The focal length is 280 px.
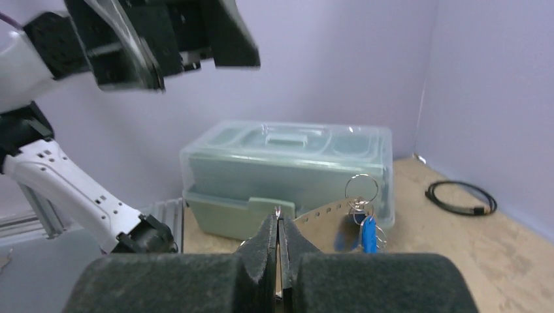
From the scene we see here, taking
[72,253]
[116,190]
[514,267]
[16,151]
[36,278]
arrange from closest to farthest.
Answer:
1. [16,151]
2. [514,267]
3. [36,278]
4. [72,253]
5. [116,190]

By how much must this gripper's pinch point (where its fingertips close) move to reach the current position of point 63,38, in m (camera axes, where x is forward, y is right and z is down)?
(0.123, -0.210, -0.145)

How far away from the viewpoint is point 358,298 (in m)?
0.031

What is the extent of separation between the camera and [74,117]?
632 mm

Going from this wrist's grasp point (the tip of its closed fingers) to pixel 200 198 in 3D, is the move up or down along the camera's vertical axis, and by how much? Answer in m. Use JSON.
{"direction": "down", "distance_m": 0.053}

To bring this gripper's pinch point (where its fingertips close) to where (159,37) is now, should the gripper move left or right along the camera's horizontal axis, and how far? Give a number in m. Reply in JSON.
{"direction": "left", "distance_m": 0.085}

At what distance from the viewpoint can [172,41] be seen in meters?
0.206

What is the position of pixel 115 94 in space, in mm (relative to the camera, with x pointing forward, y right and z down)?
(636, -376, -148)

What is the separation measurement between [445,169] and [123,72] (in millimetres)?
881

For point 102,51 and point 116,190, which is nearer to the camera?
point 102,51

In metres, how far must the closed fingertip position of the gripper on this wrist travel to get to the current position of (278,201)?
0.370

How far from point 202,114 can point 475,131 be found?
69.1 centimetres

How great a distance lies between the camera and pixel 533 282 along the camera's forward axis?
0.482 metres

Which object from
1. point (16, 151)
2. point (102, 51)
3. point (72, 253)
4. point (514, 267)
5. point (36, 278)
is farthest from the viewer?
point (72, 253)

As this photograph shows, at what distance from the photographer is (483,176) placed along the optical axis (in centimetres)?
71.1

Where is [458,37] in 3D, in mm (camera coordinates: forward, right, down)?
(707, 445, -310)

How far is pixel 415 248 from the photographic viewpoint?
1.860 ft

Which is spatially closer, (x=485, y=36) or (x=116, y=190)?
(x=485, y=36)

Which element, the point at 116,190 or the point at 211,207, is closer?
the point at 211,207

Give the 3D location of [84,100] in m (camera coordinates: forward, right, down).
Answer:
(0.623, -0.439, -0.134)

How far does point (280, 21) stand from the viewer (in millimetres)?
667

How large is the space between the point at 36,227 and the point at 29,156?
1.440 feet

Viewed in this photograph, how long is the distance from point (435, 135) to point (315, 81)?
402mm

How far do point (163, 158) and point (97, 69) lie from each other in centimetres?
57.9

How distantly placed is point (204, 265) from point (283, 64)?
0.723 metres

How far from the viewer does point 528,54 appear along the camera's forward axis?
1.857 feet

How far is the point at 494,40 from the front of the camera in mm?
624
